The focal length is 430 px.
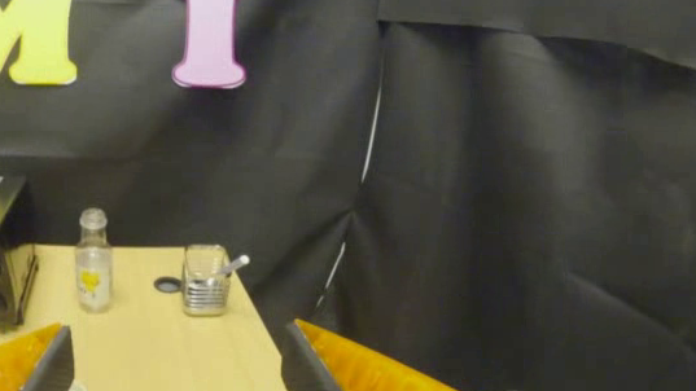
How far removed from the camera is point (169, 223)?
0.91m

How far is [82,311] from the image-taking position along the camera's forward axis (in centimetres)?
53.7

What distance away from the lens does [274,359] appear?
57.2cm

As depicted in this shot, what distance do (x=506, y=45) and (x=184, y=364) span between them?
0.84m

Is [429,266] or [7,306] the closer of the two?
[7,306]

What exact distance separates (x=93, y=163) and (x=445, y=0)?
906 millimetres

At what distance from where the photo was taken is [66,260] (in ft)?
2.13

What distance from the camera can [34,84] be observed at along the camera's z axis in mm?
645

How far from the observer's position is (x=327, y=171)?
1.09 metres

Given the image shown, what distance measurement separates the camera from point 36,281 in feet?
1.83

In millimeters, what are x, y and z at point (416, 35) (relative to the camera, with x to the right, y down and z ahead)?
(201, -427, 959)

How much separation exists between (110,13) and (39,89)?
0.25 m

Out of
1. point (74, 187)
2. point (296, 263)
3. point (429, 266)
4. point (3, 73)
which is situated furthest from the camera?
point (296, 263)

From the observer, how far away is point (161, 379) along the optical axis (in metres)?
0.46

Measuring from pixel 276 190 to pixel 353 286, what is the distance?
380 millimetres

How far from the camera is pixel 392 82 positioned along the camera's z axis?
1048mm

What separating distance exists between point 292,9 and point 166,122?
43.8cm

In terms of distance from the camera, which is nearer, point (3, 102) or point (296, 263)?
point (3, 102)

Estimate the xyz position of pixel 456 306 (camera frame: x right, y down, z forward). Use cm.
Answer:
(25.3, 26.0, 85.3)

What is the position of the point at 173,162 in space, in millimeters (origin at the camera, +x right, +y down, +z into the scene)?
(-388, -84, 867)

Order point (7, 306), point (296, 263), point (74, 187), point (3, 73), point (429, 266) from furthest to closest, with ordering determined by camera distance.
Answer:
point (296, 263), point (429, 266), point (74, 187), point (3, 73), point (7, 306)

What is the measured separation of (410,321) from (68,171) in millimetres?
884

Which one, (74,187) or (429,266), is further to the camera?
(429,266)
